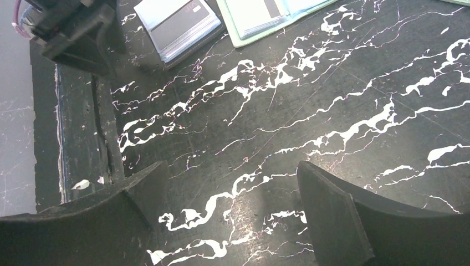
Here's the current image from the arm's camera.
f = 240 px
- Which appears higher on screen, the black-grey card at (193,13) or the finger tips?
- The black-grey card at (193,13) is higher in the image.
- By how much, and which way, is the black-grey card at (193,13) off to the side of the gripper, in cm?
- It's 5.5 cm left.
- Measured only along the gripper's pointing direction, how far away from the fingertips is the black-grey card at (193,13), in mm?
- 271 mm in the pointing direction.
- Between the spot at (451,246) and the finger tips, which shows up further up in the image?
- In the image, the finger tips appear further up.
